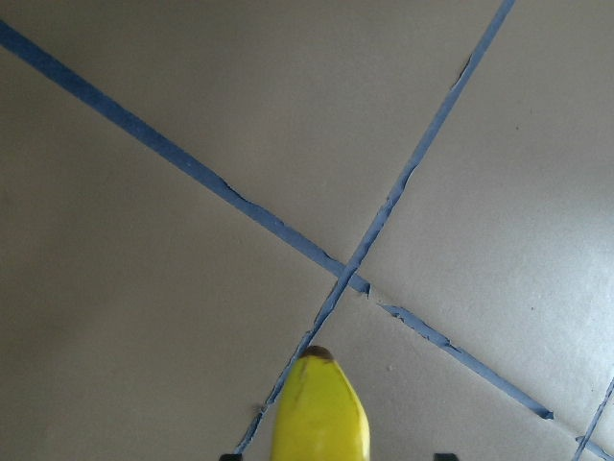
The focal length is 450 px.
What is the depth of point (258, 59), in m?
0.270
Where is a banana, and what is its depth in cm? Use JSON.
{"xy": [320, 423], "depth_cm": 14.9}
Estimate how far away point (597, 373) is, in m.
0.493
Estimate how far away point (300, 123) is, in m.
0.289
